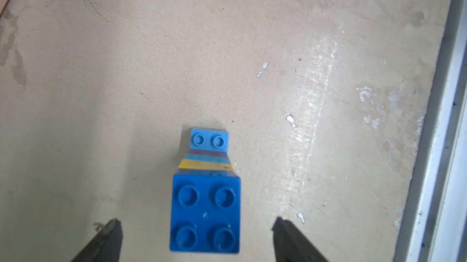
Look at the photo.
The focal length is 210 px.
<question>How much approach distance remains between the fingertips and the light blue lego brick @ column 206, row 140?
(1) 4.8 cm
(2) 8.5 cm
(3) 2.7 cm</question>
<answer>2</answer>
